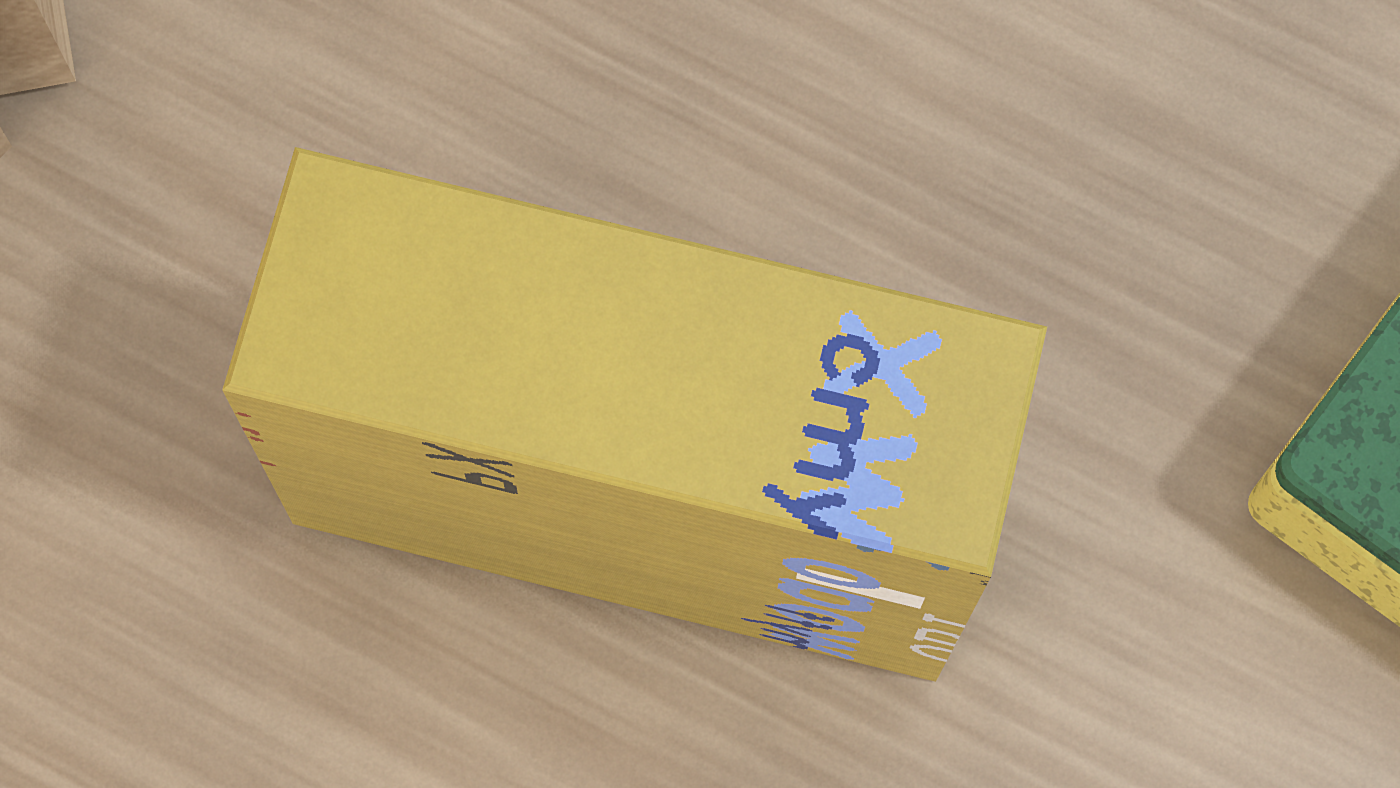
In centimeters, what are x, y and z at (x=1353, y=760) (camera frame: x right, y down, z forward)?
(8.7, 4.9, 40.0)

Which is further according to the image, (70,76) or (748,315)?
(70,76)

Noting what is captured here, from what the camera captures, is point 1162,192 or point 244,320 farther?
point 1162,192

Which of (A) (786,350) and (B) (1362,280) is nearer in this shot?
(A) (786,350)

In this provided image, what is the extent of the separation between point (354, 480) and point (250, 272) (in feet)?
0.189

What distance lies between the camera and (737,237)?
418mm

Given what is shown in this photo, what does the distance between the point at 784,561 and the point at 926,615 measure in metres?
0.021

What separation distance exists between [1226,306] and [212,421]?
0.460 ft

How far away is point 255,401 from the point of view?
13.42 inches

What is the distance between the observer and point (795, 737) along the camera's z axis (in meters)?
0.400

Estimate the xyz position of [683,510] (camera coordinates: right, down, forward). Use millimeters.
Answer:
(-2, 13, 341)

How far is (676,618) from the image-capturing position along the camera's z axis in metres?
0.404

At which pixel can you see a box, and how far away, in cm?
(631, 413), 33.9 cm

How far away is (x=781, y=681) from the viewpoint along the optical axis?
0.402 meters

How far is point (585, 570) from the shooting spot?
387mm

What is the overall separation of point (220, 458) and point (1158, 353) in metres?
0.129

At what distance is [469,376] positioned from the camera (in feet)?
1.114

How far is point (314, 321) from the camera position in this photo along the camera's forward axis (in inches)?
13.42
